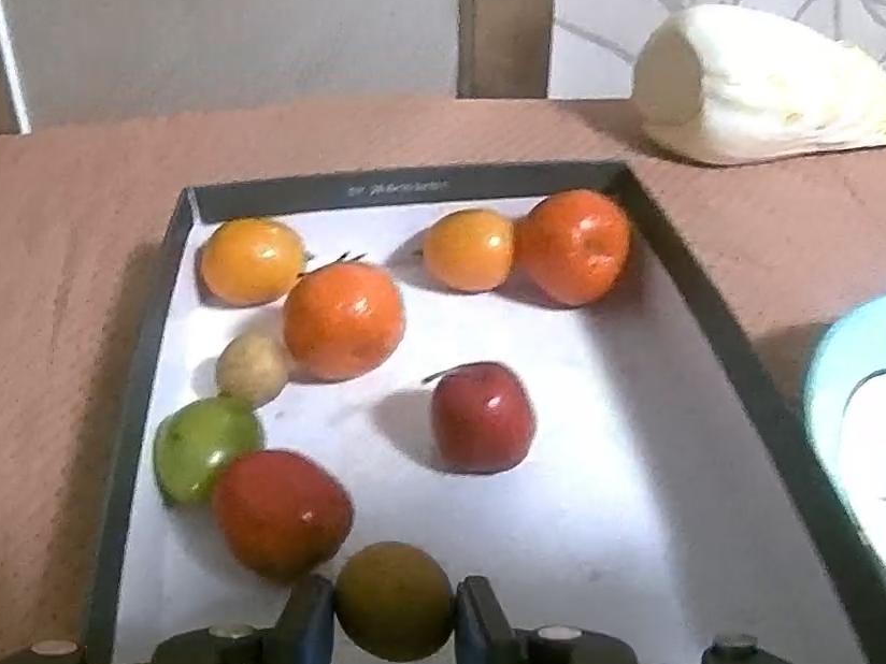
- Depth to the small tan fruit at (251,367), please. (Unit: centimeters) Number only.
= 24.6
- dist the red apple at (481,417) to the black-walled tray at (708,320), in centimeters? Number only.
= 8.2
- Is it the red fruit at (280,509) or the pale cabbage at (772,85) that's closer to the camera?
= red fruit
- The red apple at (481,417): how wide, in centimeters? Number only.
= 2.9
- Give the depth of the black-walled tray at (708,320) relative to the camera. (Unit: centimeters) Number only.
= 23.7
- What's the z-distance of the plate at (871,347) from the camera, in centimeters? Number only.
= 24.3
